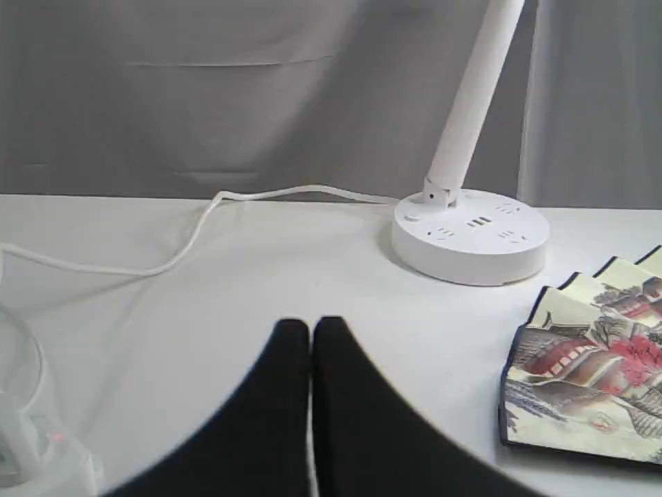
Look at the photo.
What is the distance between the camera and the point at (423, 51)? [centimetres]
134.2cm.
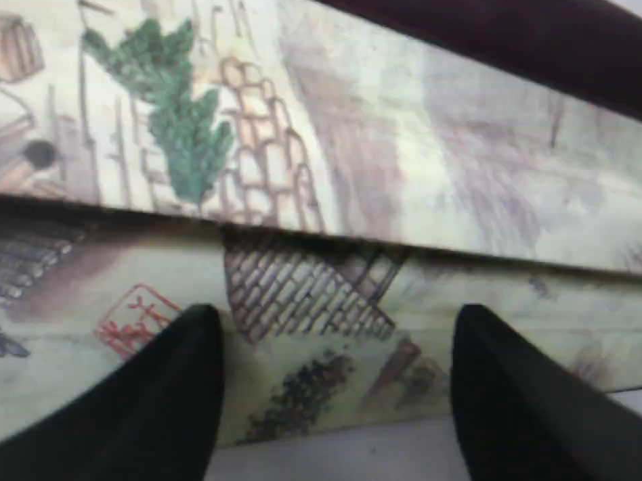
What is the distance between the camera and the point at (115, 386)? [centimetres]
8.7cm.
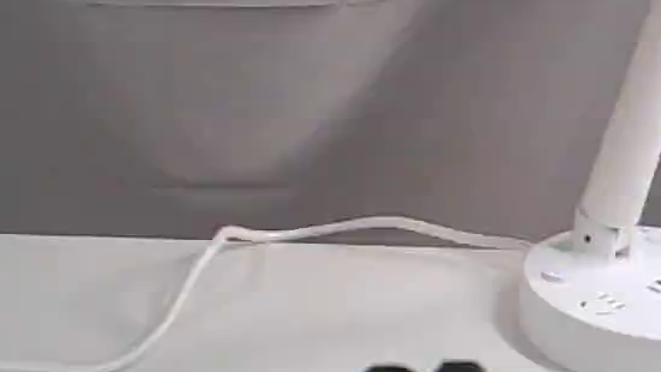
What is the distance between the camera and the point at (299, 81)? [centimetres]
147.3cm.
